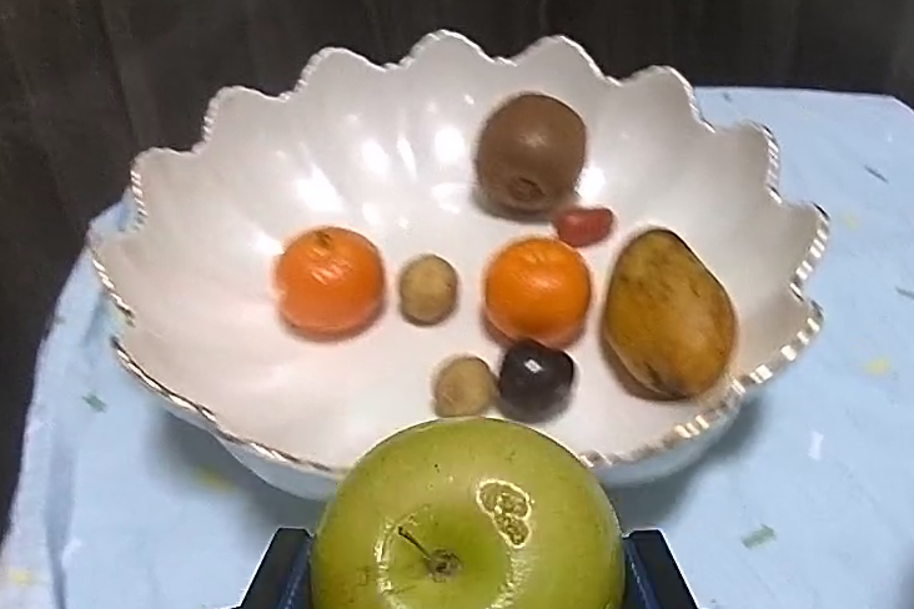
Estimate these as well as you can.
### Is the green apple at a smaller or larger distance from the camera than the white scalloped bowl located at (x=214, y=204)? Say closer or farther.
closer

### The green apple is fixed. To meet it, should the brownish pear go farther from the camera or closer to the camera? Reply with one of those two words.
closer

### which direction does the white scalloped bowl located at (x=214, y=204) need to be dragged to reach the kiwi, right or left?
right

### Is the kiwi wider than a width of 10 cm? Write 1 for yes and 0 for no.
0

